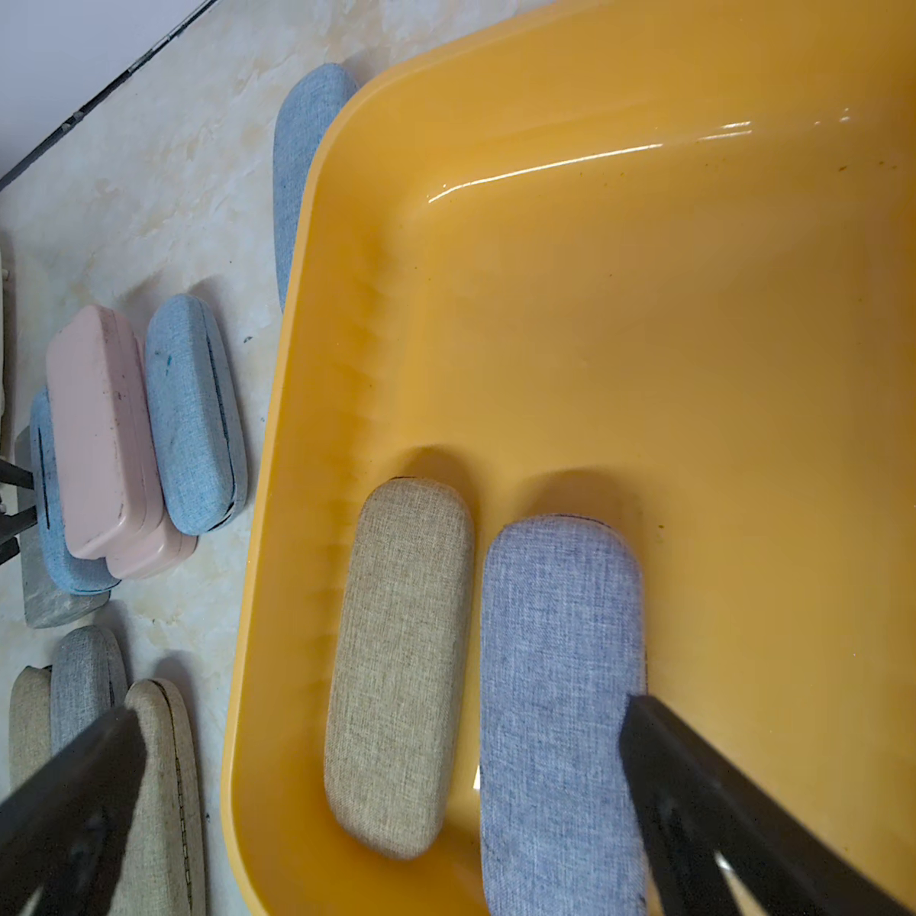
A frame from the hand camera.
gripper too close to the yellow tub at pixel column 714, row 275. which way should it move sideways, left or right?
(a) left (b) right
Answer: a
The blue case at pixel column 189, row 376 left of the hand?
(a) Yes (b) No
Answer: a
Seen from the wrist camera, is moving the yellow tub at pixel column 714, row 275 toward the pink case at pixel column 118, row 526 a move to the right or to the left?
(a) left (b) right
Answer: a
